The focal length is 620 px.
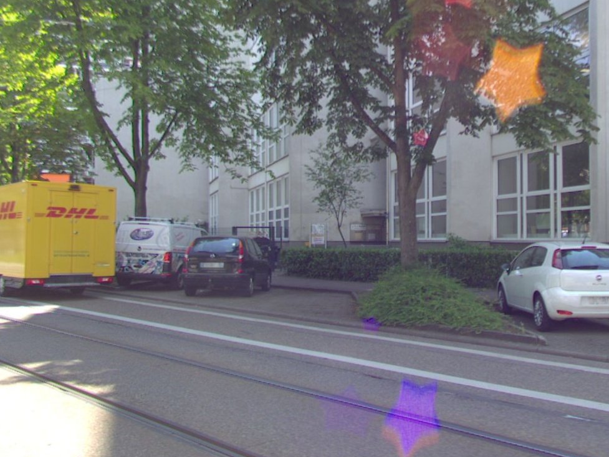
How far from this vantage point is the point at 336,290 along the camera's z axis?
18.8m

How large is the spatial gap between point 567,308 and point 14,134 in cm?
2742

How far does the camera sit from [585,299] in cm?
920

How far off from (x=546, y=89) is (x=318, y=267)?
13067 mm

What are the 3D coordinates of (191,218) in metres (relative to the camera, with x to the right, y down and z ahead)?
(-7.61, -0.67, 44.03)

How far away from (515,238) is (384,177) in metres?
8.84

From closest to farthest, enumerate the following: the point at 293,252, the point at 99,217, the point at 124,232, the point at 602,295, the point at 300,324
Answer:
the point at 602,295, the point at 300,324, the point at 99,217, the point at 124,232, the point at 293,252

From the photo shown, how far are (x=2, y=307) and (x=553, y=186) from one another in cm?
1492

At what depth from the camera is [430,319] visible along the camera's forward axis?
33.1 ft

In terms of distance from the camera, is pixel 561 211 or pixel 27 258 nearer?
pixel 27 258

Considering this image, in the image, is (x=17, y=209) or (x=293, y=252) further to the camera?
(x=293, y=252)

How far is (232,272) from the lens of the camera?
15988mm

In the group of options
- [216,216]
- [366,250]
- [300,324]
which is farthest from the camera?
[216,216]

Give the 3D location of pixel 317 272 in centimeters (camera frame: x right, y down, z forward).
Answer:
(54, 156, 2275)

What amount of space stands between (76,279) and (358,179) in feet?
47.5

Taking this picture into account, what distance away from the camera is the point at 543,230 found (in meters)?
19.0

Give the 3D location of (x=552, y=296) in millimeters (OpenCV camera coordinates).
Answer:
(3938, 1053, 9469)

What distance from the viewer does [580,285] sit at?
30.6ft

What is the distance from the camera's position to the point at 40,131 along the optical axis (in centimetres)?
3096

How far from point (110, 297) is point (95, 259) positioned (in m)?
1.76

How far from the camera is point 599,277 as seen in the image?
9.31 metres

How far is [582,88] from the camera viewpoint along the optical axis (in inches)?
429

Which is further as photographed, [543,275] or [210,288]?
[210,288]
